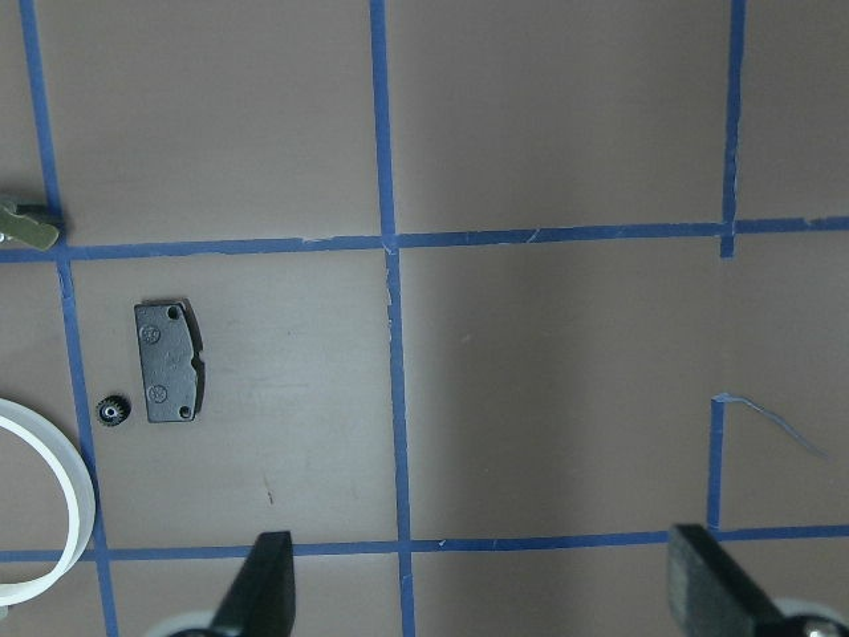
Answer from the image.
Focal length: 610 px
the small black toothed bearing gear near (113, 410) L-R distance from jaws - Left: 0.251 meters.
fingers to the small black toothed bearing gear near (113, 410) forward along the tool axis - 0.296 meters.
